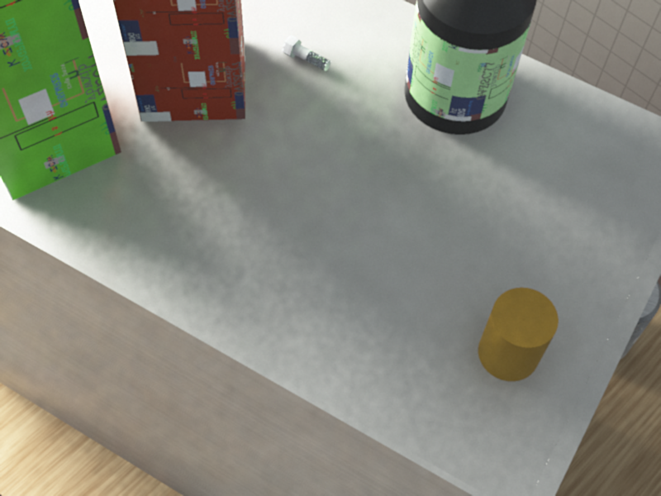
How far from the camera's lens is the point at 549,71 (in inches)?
26.10

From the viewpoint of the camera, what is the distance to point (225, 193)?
609mm

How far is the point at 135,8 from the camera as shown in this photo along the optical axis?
54.3cm

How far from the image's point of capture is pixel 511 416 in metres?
0.542

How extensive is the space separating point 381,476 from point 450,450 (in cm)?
6.4

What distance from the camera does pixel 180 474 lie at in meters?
0.903

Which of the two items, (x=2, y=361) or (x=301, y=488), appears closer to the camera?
(x=301, y=488)

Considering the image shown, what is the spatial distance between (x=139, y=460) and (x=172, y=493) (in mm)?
52

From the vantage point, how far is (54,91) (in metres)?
0.546

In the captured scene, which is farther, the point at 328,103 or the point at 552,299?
the point at 328,103

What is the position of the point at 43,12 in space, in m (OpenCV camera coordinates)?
(-0.145, -0.119, 0.497)

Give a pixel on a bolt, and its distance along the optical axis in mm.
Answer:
(304, 53), 653 mm

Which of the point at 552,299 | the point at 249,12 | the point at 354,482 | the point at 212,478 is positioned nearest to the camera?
the point at 552,299

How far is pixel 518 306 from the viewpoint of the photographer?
0.523 meters

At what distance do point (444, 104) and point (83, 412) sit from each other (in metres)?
0.493

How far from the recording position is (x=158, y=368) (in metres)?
0.655

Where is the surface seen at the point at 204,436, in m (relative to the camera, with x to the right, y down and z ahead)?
(-0.094, 0.141, 0.735)

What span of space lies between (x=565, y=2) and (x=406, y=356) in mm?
785
